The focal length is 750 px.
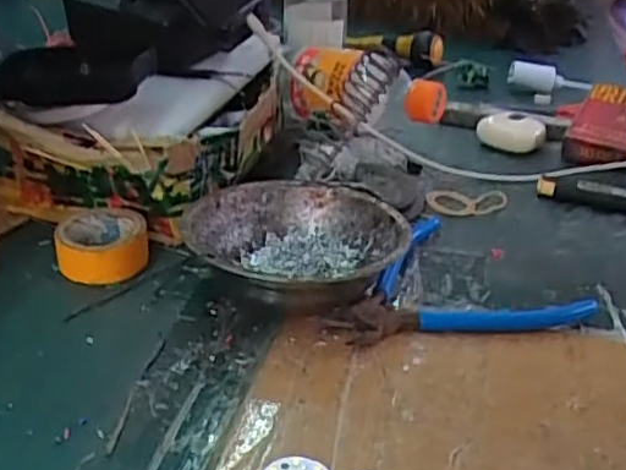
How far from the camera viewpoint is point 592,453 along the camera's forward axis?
0.333m

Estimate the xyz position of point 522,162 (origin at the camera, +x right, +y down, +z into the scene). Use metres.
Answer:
(0.172, -0.060, 0.616)

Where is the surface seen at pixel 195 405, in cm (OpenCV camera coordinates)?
(-5.6, 8.1, 35.7)

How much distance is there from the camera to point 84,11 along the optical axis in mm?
577

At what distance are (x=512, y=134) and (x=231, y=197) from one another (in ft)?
0.932

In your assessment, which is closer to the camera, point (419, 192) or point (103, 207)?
point (103, 207)

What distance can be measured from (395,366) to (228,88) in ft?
0.845

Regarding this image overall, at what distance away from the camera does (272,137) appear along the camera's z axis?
578 millimetres

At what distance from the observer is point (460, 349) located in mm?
399

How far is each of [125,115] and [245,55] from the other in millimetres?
141

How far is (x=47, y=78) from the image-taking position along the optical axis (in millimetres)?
503

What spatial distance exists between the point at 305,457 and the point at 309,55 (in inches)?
14.72

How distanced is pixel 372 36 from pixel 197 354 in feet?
1.875

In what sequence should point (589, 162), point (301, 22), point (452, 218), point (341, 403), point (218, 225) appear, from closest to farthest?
point (341, 403) → point (218, 225) → point (452, 218) → point (589, 162) → point (301, 22)

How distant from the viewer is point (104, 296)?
1.412 feet

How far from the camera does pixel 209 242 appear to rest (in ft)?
1.453

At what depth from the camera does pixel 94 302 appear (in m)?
0.424

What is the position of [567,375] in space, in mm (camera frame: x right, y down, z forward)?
(129, 71, 380)

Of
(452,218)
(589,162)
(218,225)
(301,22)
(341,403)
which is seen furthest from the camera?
(301,22)

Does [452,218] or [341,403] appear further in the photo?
[452,218]

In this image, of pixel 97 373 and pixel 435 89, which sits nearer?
pixel 97 373

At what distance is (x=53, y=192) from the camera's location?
1.618 feet

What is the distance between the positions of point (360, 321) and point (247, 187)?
0.123 metres
